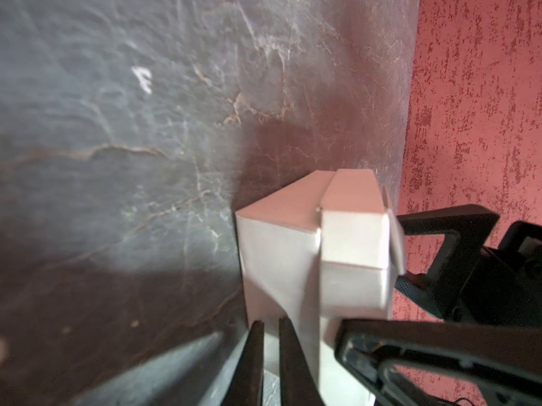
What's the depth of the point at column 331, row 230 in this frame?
Around 72 millimetres.
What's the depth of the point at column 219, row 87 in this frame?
Around 76 millimetres.
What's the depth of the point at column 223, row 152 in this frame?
Around 80 millimetres.
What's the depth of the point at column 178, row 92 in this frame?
Around 64 millimetres.
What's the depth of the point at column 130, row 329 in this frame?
Around 60 millimetres.
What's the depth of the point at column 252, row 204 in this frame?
Around 94 millimetres.
